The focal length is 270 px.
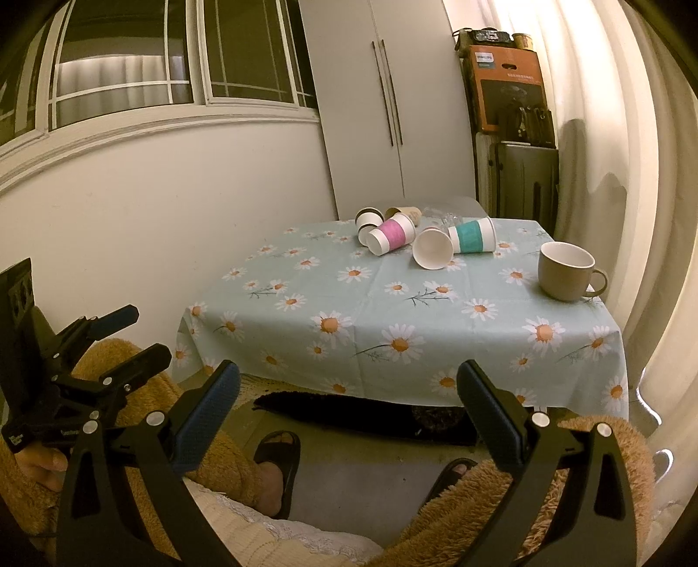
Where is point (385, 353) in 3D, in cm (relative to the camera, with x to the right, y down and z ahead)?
(5.7, 8.7, 36.5)

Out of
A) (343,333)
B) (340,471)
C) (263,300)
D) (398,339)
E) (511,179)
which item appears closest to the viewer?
(398,339)

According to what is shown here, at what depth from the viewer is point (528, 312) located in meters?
0.316

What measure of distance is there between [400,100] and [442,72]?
35.5cm

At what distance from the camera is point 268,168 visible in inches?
47.43

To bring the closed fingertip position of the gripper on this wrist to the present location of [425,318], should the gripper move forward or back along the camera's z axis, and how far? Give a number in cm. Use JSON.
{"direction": "forward", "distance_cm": 22.7}

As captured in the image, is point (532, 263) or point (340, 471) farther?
point (340, 471)

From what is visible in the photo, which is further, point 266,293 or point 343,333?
point 266,293

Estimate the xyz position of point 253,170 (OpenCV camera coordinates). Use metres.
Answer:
(-0.422, -0.552, 1.100)

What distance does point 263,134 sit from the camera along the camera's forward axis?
3.696ft

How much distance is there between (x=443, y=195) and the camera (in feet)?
5.360

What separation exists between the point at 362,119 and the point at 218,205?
46.26 inches

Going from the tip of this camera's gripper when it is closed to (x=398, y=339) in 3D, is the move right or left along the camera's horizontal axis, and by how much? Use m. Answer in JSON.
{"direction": "right", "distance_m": 0.070}

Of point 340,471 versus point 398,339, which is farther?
point 340,471

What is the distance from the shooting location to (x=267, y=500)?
419mm

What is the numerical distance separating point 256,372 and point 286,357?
11.4 centimetres

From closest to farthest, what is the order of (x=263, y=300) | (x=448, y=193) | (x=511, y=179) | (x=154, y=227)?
1. (x=263, y=300)
2. (x=154, y=227)
3. (x=511, y=179)
4. (x=448, y=193)

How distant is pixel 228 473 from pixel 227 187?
100.4 centimetres

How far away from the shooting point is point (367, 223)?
0.592 metres

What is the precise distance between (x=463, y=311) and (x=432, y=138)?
5.062 ft

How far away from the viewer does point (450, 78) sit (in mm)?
1186

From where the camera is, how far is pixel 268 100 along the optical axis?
1175 mm

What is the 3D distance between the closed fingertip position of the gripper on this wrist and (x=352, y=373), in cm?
29.6

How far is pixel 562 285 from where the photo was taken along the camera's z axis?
298mm

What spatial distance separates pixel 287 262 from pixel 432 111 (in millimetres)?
1469

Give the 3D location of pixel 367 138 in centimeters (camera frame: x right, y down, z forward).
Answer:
(15.0, -101.9, 158.6)

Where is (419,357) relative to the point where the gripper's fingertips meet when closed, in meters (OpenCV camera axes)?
(0.100, 0.055, 0.220)
